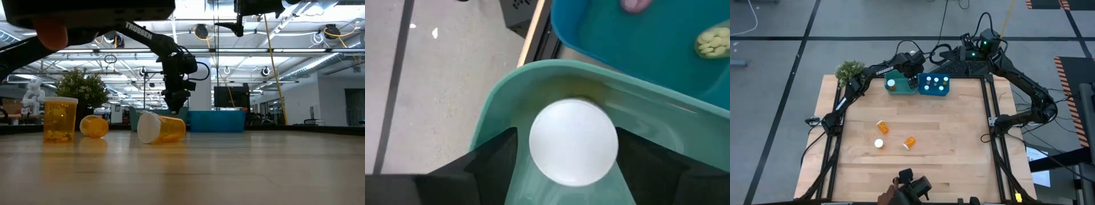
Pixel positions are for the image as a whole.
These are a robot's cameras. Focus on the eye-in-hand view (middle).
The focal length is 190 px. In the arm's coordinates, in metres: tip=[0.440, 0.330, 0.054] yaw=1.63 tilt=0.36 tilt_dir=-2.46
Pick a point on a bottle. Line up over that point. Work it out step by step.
Bottle: pixel (573, 141)
Going straight down, the gripper lands at: (566, 136)
Error right in the picture ≈ 0.006 m
Error up in the picture ≈ 0.003 m
Picture right, in the arm's axes = (cos(yaw), sin(yaw)) = (cos(1.63), sin(1.63)) = (-0.059, 0.998)
Picture up, in the arm's axes = (-sin(yaw), cos(yaw)) = (-0.998, -0.059)
Move = error right × picture right + error up × picture up = 0.006 × (-0.059, 0.998) + 0.003 × (-0.998, -0.059) = (-0.003, 0.006) m
New position = tip + move = (0.440, 0.330) + (-0.003, 0.006) = (0.437, 0.336) m
Distance to move = √((-0.003)² + 0.006²) = 0.007 m
Lined up already (within 0.02 m)? 0.007 < 0.02, so yes
